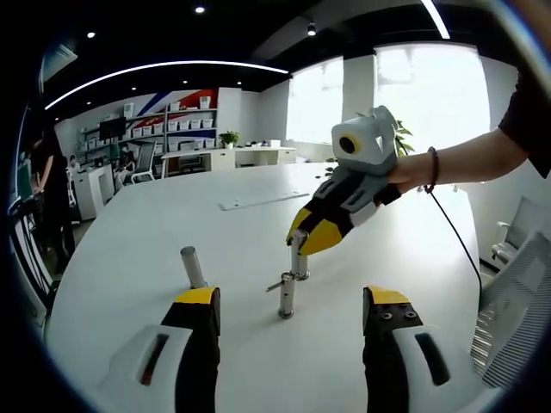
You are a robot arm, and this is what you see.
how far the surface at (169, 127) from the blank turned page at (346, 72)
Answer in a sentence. I can't spot any blank turned page.
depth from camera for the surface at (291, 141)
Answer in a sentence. The surface at (291, 141) sits 418 centimeters from the camera.
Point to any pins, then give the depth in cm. (287, 297), 17 centimeters
